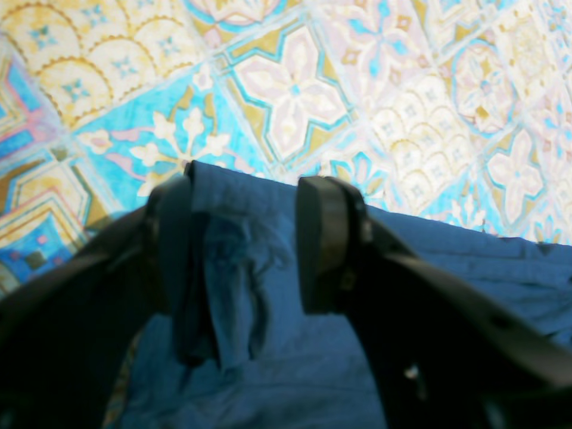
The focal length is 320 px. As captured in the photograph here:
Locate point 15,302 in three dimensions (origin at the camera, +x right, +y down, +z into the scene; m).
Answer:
(-0.052, 0.017, 0.057)

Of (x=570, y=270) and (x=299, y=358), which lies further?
(x=570, y=270)

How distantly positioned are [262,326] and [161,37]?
0.174 meters

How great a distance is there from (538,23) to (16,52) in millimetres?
450

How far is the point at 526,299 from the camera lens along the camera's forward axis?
0.917ft

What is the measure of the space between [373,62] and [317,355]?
0.209m

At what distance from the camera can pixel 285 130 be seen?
0.706ft

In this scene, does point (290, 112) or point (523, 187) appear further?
point (523, 187)

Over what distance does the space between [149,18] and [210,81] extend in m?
0.048

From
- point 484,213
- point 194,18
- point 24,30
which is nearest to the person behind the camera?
point 24,30

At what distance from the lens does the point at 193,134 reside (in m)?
0.188

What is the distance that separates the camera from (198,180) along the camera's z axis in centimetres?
17.5

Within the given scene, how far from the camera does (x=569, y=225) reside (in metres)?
0.364

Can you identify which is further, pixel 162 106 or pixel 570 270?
pixel 570 270

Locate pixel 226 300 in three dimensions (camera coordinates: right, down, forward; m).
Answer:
(-0.032, 0.045, 0.168)

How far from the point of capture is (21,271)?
0.148 metres

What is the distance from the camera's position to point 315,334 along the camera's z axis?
0.191 metres

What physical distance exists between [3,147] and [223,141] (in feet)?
0.371

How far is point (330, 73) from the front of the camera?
232 millimetres

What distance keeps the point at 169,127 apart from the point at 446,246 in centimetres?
21.0

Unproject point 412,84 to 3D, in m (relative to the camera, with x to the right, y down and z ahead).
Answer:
(0.099, -0.103, 0.267)

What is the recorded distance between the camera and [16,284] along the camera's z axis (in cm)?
14.7

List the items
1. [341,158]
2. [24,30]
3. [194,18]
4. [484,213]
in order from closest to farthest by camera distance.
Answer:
[24,30], [194,18], [341,158], [484,213]
